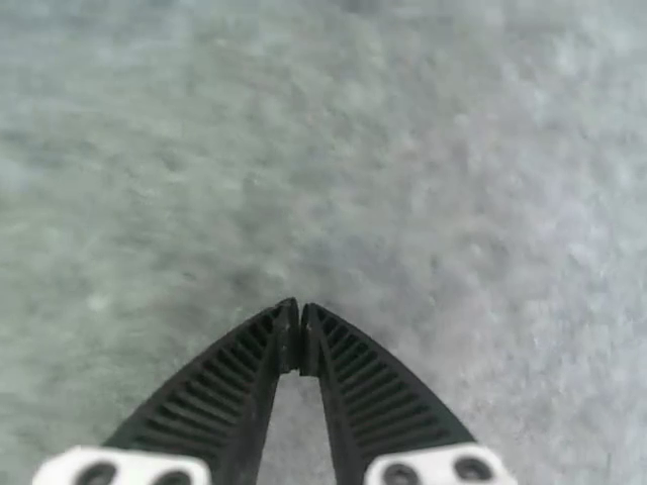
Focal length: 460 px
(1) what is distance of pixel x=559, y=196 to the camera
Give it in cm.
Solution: 13.2 cm
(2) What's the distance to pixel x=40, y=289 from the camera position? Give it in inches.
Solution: 4.3 in
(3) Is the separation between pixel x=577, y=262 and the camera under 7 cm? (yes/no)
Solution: no
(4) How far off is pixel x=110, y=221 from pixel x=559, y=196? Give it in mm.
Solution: 121 mm
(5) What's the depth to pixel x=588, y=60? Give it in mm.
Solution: 128 mm
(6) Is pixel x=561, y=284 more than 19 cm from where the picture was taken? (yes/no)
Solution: no
